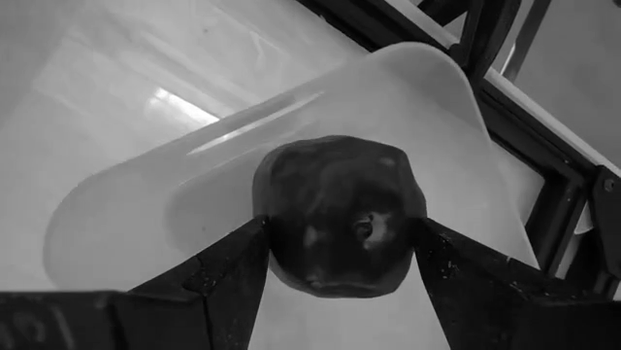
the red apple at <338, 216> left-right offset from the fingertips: left: 0.3 centimetres
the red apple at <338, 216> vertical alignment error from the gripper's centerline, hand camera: up: 1.0 centimetres
